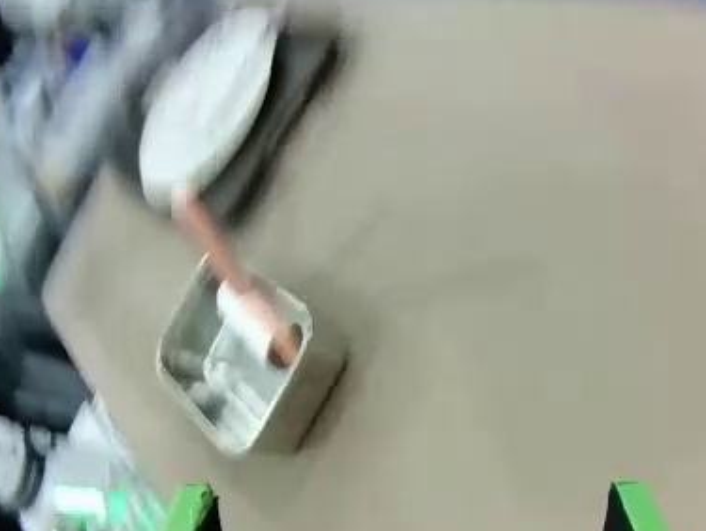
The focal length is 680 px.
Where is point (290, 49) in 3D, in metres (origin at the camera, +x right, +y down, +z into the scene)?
(-0.076, -0.252, 0.777)

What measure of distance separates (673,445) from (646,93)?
0.820ft

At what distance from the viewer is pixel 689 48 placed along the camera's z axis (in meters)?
0.438

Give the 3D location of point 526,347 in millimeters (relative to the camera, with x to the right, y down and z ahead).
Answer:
(113, 53, 436)

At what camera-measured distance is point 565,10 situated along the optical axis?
20.94 inches

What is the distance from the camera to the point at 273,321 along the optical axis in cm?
52.8

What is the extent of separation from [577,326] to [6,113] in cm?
260.9

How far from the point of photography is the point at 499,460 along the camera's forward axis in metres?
0.417

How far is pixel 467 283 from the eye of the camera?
0.488m

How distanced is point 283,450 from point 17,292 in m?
1.601

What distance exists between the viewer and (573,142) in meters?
0.475

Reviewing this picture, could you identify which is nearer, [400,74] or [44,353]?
[400,74]

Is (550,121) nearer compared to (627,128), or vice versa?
(627,128)

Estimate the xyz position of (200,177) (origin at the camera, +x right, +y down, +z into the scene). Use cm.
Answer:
(-17.7, -10.2, 78.0)

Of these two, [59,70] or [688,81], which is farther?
[59,70]

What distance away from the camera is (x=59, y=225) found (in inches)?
74.09

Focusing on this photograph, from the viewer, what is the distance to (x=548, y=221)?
46.3cm

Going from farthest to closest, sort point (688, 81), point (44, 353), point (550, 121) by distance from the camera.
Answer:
point (44, 353), point (550, 121), point (688, 81)

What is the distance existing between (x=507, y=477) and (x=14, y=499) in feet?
2.464

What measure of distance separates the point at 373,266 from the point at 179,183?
34.4 cm

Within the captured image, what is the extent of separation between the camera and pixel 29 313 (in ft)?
6.143

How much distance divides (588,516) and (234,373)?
36.2 cm

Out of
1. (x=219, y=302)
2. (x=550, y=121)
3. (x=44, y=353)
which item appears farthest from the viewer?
(x=44, y=353)
